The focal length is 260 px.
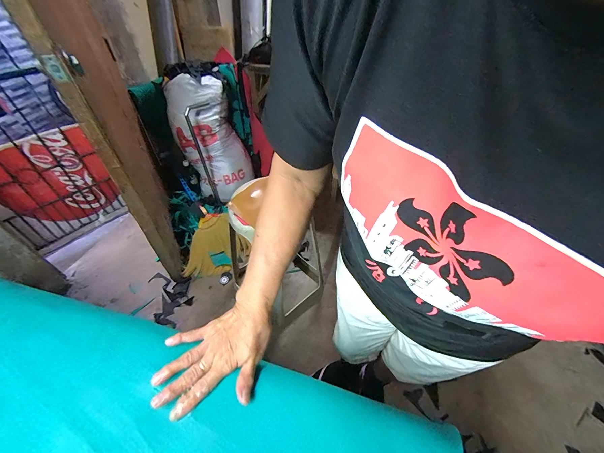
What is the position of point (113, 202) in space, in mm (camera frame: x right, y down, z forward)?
(-1245, -157, 1724)

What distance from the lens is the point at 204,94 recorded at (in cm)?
127.8

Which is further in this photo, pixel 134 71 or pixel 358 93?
pixel 134 71

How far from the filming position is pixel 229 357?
35.5 centimetres

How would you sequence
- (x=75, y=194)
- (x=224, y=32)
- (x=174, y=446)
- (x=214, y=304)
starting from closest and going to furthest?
(x=174, y=446)
(x=214, y=304)
(x=224, y=32)
(x=75, y=194)

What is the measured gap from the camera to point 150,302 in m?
1.228

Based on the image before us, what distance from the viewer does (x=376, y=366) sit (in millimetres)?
836

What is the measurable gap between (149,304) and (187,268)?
22.8cm

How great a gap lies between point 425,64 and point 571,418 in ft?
4.665

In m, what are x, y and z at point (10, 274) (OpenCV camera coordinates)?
(-1.192, 0.196, 1.065)

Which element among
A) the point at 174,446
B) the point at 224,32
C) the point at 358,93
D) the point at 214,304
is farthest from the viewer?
the point at 224,32

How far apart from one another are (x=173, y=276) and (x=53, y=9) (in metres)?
1.039

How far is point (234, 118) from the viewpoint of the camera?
62.11 inches

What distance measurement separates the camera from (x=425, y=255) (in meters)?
0.220

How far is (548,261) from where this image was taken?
0.152m

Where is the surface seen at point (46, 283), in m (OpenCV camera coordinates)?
(-1.161, 0.258, 1.183)

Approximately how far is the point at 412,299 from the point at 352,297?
0.791ft

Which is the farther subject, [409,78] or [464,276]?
[464,276]

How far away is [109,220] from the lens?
5.679ft

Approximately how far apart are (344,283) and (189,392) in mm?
326

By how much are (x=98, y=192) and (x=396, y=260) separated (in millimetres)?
1980

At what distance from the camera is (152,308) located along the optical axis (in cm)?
120.5
